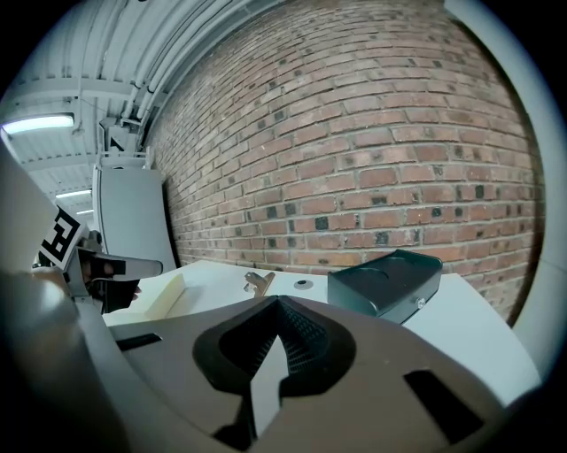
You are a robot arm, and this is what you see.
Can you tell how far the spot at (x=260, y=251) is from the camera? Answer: Around 0.549 m.
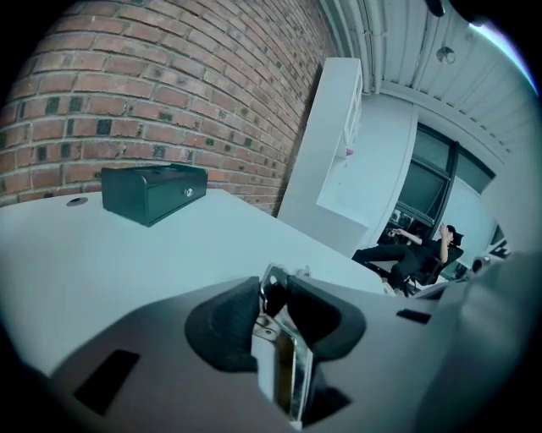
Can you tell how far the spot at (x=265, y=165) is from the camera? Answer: Around 0.719 m.
